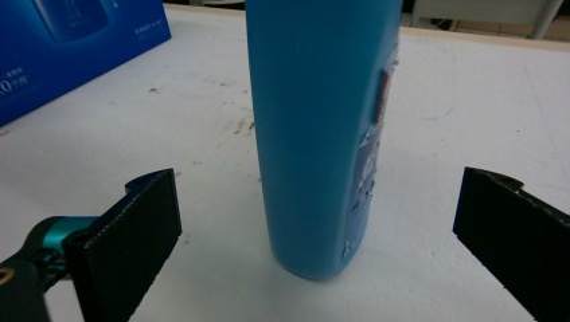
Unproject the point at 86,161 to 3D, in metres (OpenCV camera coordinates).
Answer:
(-0.160, 0.001, 0.235)

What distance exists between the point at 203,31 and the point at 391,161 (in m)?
0.362

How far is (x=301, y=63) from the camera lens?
8.2 centimetres

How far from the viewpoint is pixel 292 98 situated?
3.53 inches

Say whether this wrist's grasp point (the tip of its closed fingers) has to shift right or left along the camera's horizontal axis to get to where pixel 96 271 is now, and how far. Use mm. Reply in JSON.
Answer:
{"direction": "left", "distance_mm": 47}

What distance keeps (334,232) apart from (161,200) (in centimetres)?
7.4

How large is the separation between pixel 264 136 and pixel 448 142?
0.189 m

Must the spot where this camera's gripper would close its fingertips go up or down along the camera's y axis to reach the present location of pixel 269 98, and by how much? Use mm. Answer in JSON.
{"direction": "up", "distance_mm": 27}

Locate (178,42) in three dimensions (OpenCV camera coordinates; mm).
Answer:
(-153, -170, 418)

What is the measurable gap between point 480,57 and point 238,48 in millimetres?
298

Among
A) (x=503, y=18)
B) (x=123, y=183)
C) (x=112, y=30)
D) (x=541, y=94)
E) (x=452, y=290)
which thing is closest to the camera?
(x=452, y=290)

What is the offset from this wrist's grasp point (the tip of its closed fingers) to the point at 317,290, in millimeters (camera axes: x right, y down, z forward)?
(9, 62, 41)

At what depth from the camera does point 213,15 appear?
0.502 m

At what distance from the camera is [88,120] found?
0.279 meters

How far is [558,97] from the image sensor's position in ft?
0.899

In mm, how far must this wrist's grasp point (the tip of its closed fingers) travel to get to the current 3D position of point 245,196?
98

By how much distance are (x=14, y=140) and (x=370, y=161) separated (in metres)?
0.313

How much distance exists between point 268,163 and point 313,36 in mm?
51

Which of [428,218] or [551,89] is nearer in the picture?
[428,218]

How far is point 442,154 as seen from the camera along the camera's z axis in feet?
0.735

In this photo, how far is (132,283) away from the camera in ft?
0.228

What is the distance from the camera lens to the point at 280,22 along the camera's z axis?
77mm

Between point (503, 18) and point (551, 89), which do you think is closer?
point (551, 89)

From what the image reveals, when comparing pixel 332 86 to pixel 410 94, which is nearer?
pixel 332 86

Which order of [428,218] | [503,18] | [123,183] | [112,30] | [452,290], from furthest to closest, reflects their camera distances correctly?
[503,18] > [112,30] > [123,183] > [428,218] > [452,290]

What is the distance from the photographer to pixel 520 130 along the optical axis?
0.791 feet

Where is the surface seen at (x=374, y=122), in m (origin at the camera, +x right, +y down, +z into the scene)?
(0.032, -0.013, 0.104)
